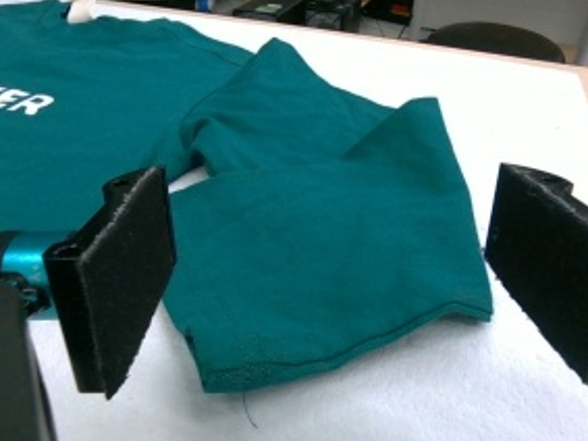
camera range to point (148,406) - 13.4 cm.
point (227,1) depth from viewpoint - 232.8 cm.
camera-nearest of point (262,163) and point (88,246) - Point (88,246).
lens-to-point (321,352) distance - 14.2 cm.
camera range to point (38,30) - 36.7 cm.
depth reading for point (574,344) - 8.6 cm.
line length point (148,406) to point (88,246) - 7.9 cm.
